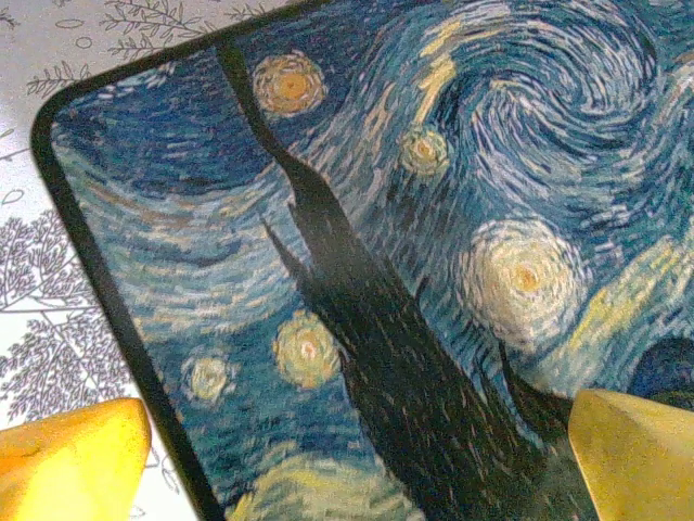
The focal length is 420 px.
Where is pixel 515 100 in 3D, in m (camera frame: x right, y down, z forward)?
(0.043, -0.041, 0.108)

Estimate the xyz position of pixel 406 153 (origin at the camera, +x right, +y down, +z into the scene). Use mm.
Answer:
(13, -26, 102)

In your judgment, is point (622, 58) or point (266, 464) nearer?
point (266, 464)

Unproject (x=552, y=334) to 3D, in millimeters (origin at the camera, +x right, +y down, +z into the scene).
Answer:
(48, 17, 99)

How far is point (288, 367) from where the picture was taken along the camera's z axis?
9.1cm

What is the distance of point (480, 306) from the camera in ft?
0.321

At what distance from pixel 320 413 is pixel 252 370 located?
1.7 cm

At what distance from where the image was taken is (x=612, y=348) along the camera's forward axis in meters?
0.100

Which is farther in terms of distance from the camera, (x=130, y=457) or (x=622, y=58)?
(x=622, y=58)

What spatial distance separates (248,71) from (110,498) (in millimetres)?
97

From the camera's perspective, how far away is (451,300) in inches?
3.83

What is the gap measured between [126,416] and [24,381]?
11.0 cm

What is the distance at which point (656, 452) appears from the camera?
0.068 m

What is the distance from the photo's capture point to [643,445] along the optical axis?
2.80 inches

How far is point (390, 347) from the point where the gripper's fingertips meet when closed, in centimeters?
1.7

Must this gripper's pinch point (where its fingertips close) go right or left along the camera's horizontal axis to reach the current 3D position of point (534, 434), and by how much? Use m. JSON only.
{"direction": "right", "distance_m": 0.040}

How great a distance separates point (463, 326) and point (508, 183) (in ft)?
0.121

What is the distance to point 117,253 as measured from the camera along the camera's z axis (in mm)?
91

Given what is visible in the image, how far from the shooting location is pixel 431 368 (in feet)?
0.309

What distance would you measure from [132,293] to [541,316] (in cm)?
9.3

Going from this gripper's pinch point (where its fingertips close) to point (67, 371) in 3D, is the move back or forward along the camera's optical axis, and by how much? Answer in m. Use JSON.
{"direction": "forward", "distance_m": 0.069}

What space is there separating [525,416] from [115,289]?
3.77 inches

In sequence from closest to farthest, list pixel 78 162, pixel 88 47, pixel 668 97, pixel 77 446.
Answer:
1. pixel 77 446
2. pixel 78 162
3. pixel 668 97
4. pixel 88 47

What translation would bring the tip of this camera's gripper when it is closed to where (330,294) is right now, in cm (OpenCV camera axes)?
(-0.6, -2.7, 0.1)

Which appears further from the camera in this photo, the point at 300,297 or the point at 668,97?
the point at 668,97

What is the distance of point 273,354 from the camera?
9.1 cm

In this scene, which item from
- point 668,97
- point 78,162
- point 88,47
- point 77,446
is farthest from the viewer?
point 88,47
